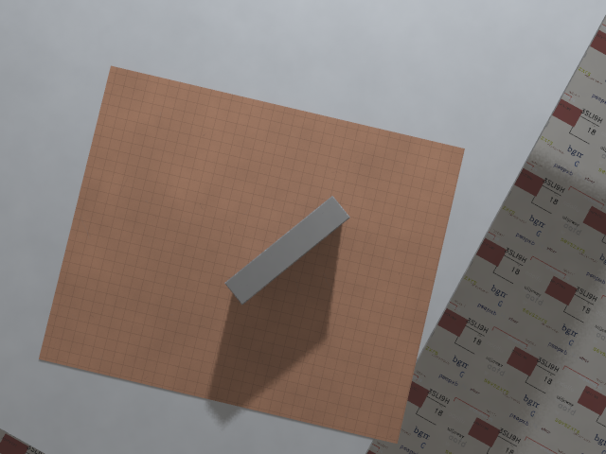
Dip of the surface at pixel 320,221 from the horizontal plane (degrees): 0
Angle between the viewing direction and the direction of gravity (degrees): 1
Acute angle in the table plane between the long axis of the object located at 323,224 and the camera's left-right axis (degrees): 39
